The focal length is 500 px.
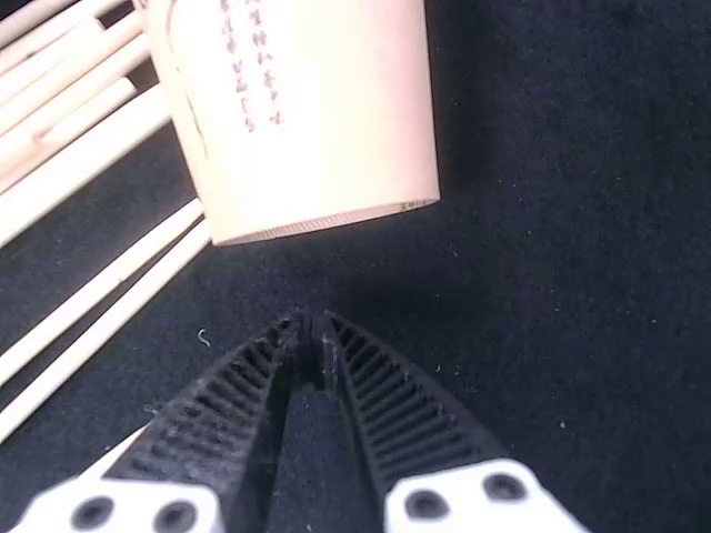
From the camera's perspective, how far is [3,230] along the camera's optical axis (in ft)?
0.496

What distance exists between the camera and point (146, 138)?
0.155 metres

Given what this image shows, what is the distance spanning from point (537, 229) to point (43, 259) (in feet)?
0.491

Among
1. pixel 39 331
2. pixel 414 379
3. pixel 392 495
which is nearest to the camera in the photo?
pixel 392 495

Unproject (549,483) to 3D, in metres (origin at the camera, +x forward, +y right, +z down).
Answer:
(0.145, 0.052, 0.063)

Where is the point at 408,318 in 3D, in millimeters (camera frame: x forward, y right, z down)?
(150, 12, 15)

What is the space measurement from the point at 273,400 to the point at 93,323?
0.249 ft

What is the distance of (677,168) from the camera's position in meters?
0.154

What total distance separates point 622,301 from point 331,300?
0.286ft

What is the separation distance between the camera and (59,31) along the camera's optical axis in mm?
152

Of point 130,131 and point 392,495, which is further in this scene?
point 130,131

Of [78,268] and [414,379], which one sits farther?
[78,268]

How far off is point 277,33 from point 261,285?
0.250 feet

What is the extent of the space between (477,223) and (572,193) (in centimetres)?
3.1

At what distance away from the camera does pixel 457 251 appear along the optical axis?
0.152m

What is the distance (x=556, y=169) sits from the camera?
15.4 centimetres

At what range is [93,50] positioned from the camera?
153 mm

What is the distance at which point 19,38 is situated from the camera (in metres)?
0.150

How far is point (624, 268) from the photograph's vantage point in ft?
0.496

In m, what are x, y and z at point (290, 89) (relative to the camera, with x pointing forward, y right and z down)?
(0.098, -0.015, -0.035)

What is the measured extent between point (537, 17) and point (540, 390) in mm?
116

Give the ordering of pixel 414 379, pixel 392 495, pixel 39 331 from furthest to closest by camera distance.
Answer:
1. pixel 39 331
2. pixel 414 379
3. pixel 392 495
